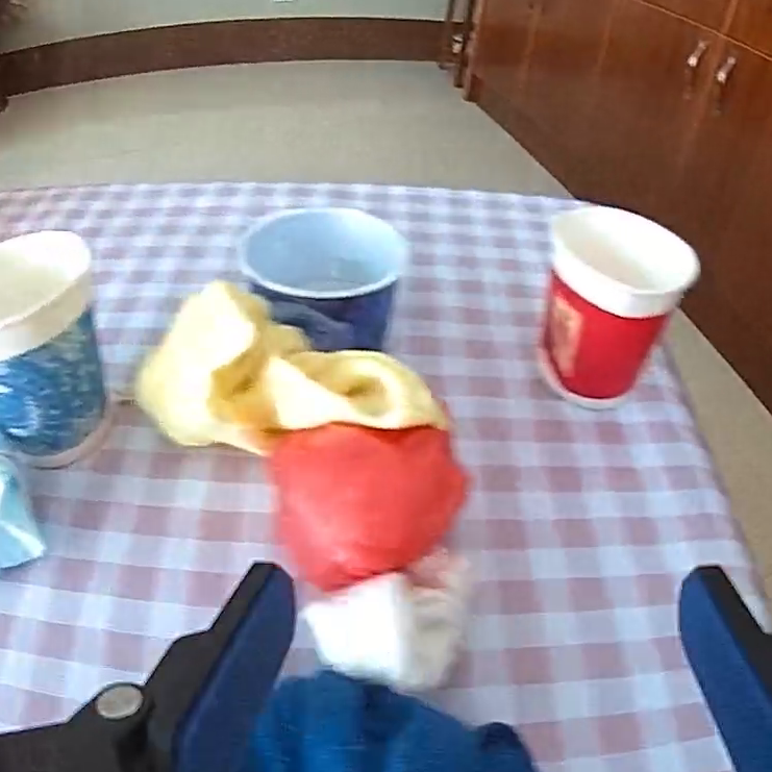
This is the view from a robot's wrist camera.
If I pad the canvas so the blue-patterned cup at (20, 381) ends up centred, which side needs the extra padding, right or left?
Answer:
left
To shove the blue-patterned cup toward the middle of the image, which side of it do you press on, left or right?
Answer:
left
